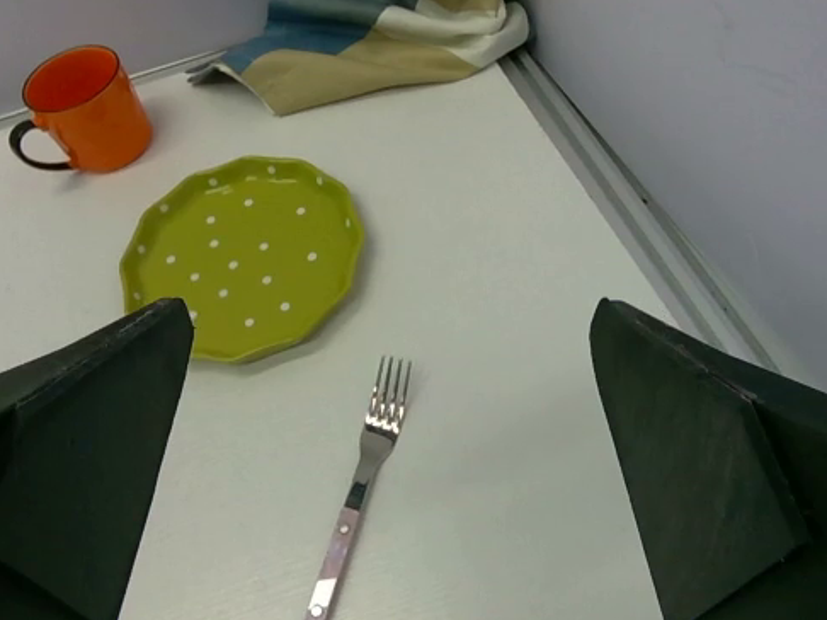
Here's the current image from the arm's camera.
Estimate how far the green plate at (x=257, y=239) sits to the left or right of the gripper tips.
105 mm left
Measured only along the gripper's pointing direction, how far away from the fingertips is the green plate at (x=257, y=239)?
262 mm
